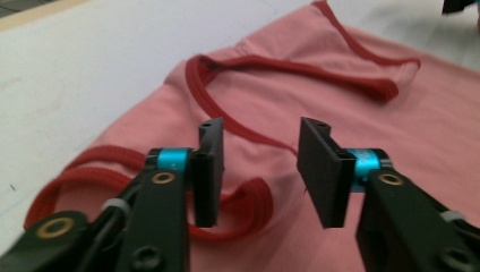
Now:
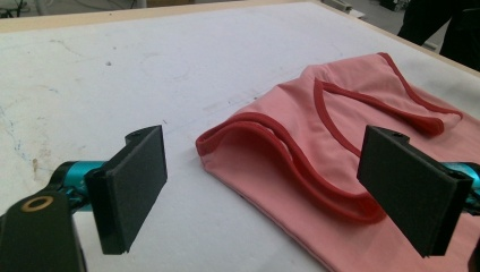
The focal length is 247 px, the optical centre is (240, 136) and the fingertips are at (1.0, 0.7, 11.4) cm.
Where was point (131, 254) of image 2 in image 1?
out of view
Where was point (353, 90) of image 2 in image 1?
[283, 58]
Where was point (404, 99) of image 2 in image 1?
[348, 57]
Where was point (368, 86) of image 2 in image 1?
[301, 50]
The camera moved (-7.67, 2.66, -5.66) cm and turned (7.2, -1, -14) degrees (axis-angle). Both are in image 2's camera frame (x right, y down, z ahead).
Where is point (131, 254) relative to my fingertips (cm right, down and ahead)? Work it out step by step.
Same point in image 1: out of view, so can't triangulate
Depth ≈ 12.7 cm
Right of the camera = (x − centre x) × depth / focal length = (131 − 240) × 12.7 / 247 = -5.6 cm
Down from the camera = (y − centre y) × depth / focal length = (254 − 136) × 12.7 / 247 = 6.1 cm
Offset = (right, down, depth) − fingertips = (-5.6, 6.1, 12.7) − (1.0, 0.7, 11.4) = (-6.6, 5.4, 1.3) cm
Is that point where the fingertips would close? no
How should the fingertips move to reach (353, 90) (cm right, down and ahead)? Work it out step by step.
Same point in image 1: (283, 58)
Lens distortion: small
With the camera's turn undone = (283, 58) rotated by (-7.2, 1, 14) degrees = (300, 103)
Parallax in x = 300 − 353 = -53 px
Pixels from centre = 300 − 240 = 60 px
Depth = (focal length × move right − pixels from centre × move ahead) / parallax = (247 × (-7.67) − 60 × (-5.66)) / (-53) = (-1894.49 − (-339.6)) / (-53) = -1554.89 / (-53) = 29.3 cm
Right of the camera ≈ 13.5 cm
Down from the camera ≈ -5.5 cm
Offset = (right, down, depth) − fingertips = (13.5, -5.5, 29.3) − (1.0, 0.7, 11.4) = (12.5, -6.2, 17.9) cm
Is that point where the fingertips would close? no
